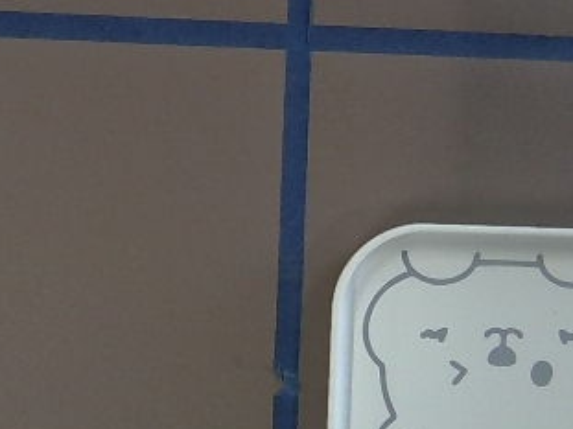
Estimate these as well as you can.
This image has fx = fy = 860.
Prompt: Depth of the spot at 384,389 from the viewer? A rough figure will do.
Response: ~34 centimeters

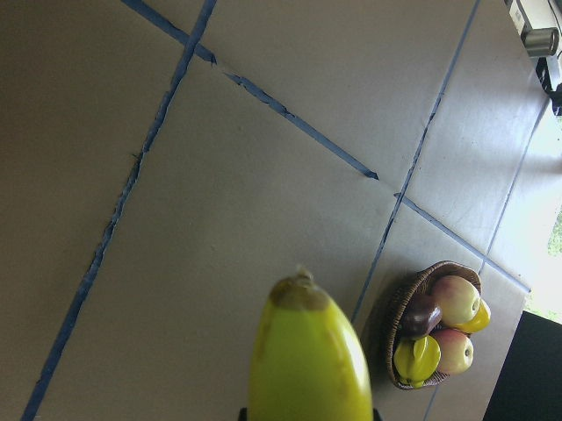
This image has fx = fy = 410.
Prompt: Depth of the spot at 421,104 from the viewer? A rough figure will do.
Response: ~61 centimeters

